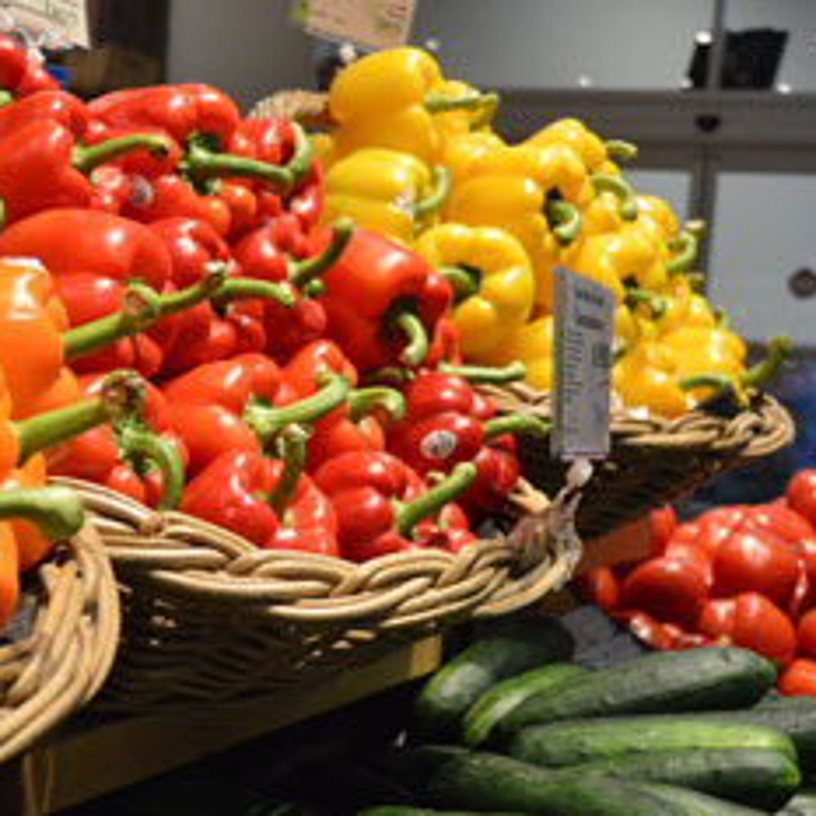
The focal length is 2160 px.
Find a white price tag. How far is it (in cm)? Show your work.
Pixel: (583, 365)
Edges: (579, 274), (579, 457)
Apparent span = 457 − 274 = 183 px
Real span ≈ 10.0 cm
Depth = focal length × real span / apparent span = 2160 × 10.0 / 183 = 118.0 cm
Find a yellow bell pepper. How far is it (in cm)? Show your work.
Pixel: (481, 285)
Edges: (460, 225), (502, 344)
Apparent span = √((502 − 460)² + (344 − 225)²) = 126 px
Real span ≈ 8.3 cm
Depth = focal length × real span / apparent span = 2160 × 8.3 / 126 = 142.3 cm
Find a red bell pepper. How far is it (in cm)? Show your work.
Pixel: (243, 404)
Edges: (169, 418), (348, 390)
Apparent span = √((348 − 169)² + (418 − 390)²) = 181 px
Real span ≈ 9.2 cm
Depth = focal length × real span / apparent span = 2160 × 9.2 / 181 = 109.8 cm
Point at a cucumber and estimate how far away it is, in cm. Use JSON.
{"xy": [586, 814], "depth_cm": 108.6}
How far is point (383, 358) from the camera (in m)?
1.265
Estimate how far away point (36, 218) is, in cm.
107.4
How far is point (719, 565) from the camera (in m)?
1.762
